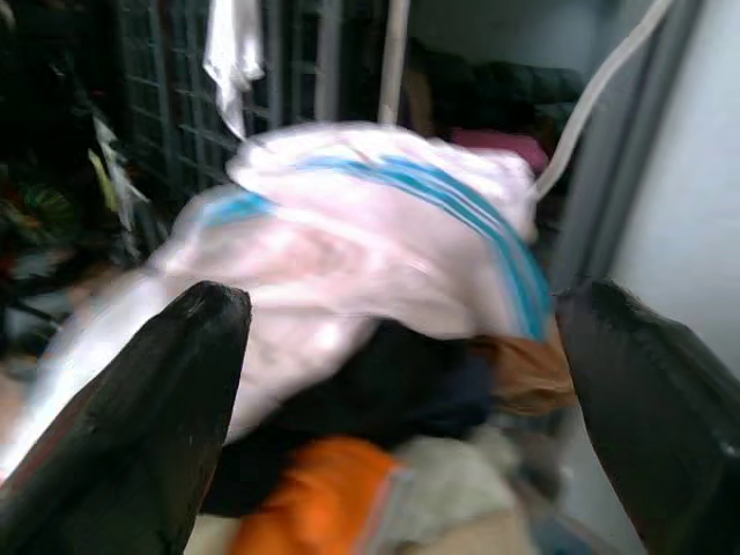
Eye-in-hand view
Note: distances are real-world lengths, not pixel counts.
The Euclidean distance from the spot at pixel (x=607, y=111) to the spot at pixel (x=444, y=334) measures 53 centimetres.
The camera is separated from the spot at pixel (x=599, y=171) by 66 centimetres.
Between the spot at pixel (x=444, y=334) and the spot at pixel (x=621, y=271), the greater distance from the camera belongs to the spot at pixel (x=621, y=271).
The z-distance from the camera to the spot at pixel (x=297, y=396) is 23 centimetres.
